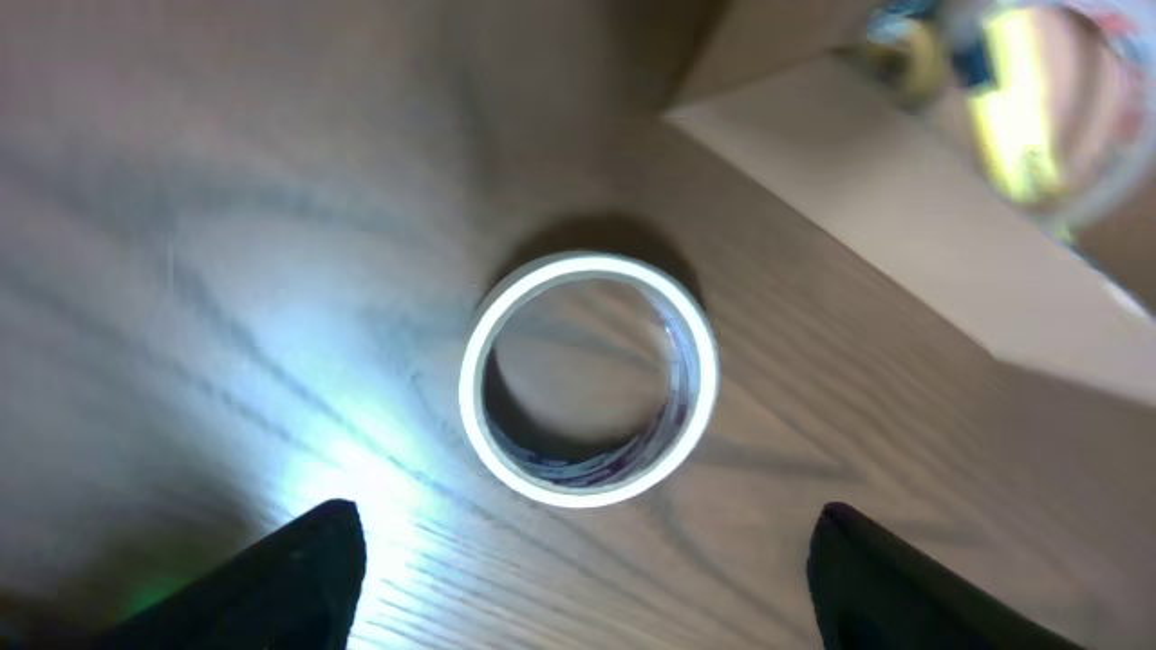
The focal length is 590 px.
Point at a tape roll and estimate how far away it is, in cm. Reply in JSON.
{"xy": [604, 479], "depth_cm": 21.7}
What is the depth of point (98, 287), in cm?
18.7
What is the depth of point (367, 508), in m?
0.221
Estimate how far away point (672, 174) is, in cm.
21.8
